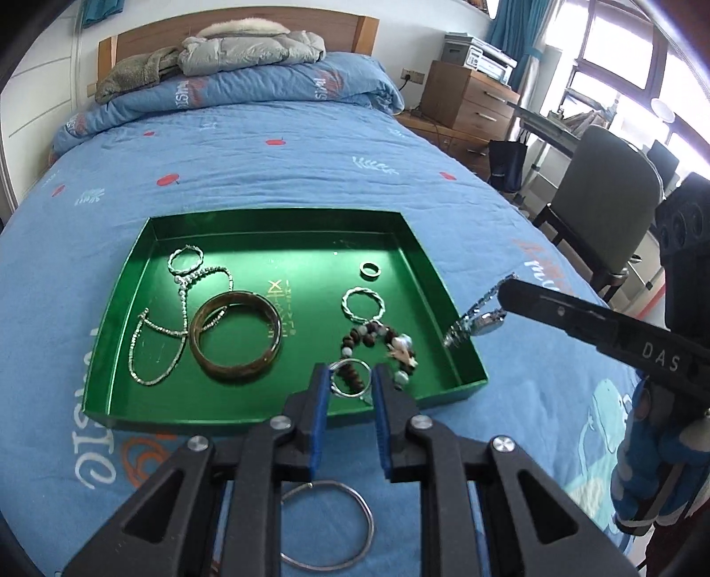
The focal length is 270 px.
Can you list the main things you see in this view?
Bed, green tray, jewellery, grippers, chair, drawers, printer
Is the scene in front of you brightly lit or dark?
Brightly lit, with daylight from windows
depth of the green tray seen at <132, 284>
0.199 m.
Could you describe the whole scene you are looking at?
A shiny green tray holding rings, bracelets and a chain sits on a bed with blue patterned covers. Black gripper jaws reach in from the bottom edge, and another gripper marked DAS is held by a gloved hand on the right. Behind the bed are pillows or bedding, a set of drawers, a chair and bright windows.
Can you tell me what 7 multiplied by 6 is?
42
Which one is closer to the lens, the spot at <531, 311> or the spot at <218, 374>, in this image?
The spot at <531, 311>.
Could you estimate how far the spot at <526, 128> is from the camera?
1.053 m.
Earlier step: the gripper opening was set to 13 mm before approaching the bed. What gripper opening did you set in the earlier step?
13 mm
